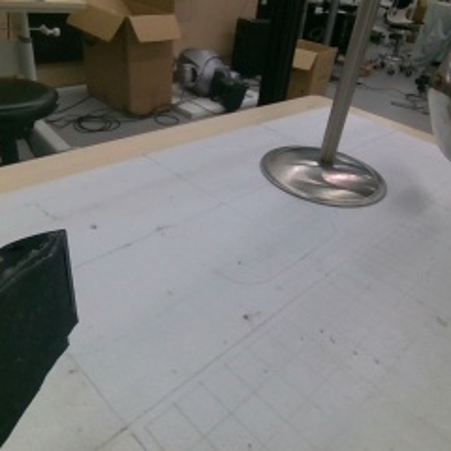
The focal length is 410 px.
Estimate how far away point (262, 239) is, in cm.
36.3
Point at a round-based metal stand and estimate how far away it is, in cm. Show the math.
Position in the image: (342, 183)
Edges: (261, 161), (385, 192)
Span in the image = √((385 − 261)² + (192 − 161)²) = 128 px
Real span ≈ 14.7 cm
Depth = focal length × real span ÷ span in the image = 410 × 14.7 ÷ 128 = 47.1 cm
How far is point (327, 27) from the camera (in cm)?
330.7
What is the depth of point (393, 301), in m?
0.314
